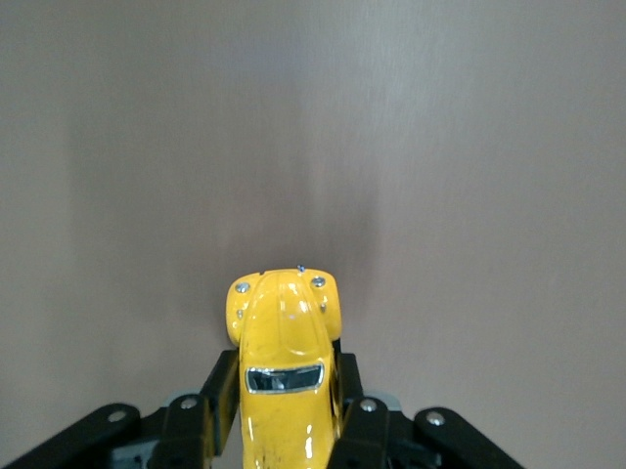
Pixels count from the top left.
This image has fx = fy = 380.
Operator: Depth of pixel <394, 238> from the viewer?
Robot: 18 centimeters
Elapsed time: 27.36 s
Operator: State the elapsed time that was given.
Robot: The elapsed time is 27.36 s.
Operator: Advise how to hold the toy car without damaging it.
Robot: Grip it gently by its sides so the paint doesn't get scratched.
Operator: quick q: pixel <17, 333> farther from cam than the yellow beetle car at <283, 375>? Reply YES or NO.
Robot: YES
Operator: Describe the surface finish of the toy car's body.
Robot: smooth and glossy
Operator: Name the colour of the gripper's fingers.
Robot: mostly black
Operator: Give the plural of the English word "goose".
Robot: geese
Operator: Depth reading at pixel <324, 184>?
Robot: 17 centimeters
